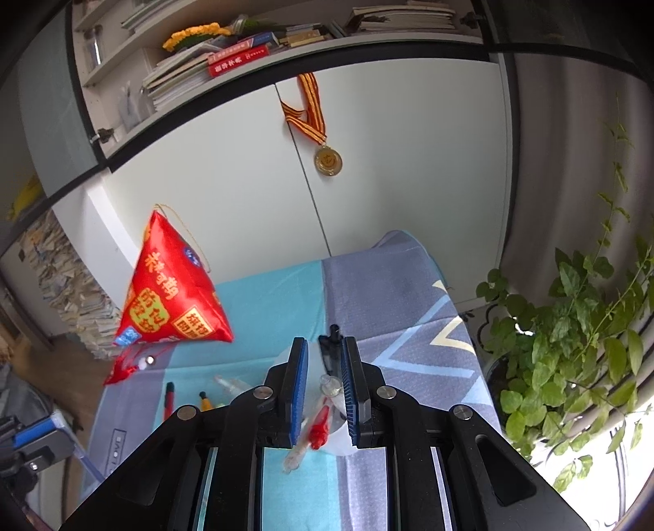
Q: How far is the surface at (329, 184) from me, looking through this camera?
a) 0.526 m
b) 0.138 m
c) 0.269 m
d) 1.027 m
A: a
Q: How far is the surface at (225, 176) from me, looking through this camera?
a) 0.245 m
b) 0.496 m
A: b
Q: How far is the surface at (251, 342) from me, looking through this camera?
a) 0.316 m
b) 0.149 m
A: a
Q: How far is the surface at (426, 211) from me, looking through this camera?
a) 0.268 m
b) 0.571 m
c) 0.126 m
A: b
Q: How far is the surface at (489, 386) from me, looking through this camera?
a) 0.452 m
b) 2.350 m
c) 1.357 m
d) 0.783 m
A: a
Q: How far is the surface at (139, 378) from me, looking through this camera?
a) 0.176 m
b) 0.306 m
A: b
